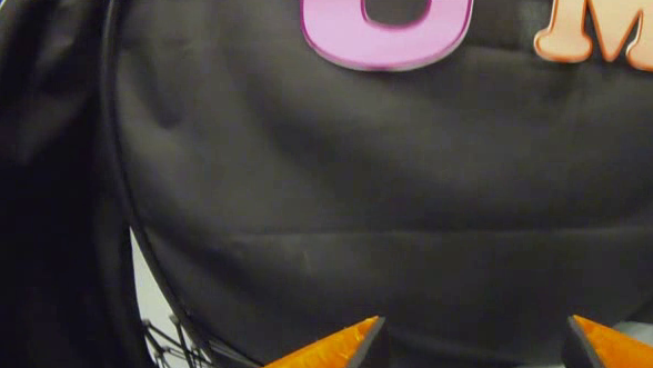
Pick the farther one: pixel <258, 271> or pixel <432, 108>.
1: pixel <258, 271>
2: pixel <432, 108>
1
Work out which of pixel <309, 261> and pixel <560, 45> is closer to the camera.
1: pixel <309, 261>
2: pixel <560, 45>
2
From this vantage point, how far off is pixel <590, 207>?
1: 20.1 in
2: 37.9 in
1
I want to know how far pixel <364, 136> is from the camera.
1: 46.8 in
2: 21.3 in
2
